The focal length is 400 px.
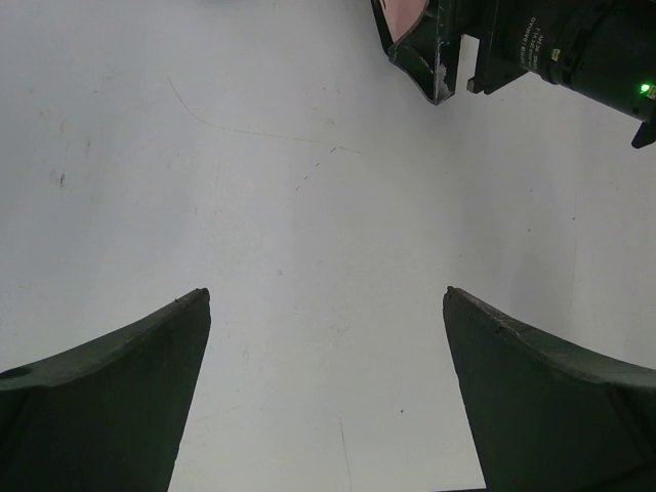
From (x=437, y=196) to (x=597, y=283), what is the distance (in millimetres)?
236

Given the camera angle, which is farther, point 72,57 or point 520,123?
point 520,123

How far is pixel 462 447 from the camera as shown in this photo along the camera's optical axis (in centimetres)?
39.6

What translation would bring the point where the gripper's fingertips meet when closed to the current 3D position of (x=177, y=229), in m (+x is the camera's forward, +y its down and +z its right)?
(0.156, -0.032, -0.113)

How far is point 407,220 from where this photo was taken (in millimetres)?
370

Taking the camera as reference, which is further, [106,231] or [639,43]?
[106,231]

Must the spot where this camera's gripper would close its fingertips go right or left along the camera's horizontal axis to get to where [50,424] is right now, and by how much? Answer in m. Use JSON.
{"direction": "left", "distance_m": 0.043}

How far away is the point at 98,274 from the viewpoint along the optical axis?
0.288 m

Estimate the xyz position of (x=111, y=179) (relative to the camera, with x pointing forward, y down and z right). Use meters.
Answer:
(0.290, -0.049, -0.157)

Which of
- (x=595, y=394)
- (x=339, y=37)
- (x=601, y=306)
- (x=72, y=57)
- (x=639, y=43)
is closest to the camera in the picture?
(x=595, y=394)

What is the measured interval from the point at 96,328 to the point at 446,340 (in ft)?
0.982

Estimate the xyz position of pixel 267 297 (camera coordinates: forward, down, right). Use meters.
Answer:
(0.329, 0.041, -0.050)

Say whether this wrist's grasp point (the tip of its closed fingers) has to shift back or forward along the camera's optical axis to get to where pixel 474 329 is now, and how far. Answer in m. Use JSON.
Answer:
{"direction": "back", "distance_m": 0.032}

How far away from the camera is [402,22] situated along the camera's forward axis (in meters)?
0.323

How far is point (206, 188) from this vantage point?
12.29 inches

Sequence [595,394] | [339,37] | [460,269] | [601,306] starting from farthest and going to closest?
1. [601,306]
2. [460,269]
3. [339,37]
4. [595,394]

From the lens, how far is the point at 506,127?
40.6 centimetres

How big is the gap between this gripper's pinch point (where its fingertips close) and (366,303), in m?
0.214

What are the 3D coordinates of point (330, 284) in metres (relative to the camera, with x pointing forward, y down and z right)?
(0.346, 0.032, 0.002)

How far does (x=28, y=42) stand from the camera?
0.893ft

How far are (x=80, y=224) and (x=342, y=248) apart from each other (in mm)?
201

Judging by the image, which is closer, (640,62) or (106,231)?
(640,62)

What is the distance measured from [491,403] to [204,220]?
0.842ft

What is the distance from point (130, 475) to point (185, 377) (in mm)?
35

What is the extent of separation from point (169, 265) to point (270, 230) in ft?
0.269

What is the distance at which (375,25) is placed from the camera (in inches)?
14.03

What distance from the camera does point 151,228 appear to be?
0.299 meters
